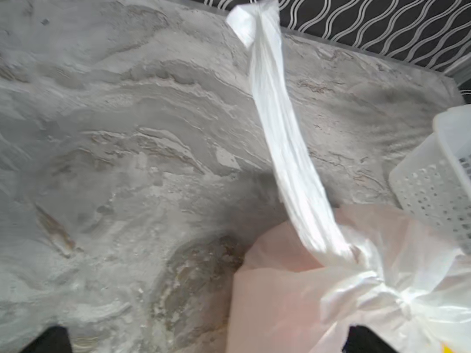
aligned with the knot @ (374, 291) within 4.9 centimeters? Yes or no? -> No
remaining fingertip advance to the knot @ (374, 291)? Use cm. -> 6.9 centimeters
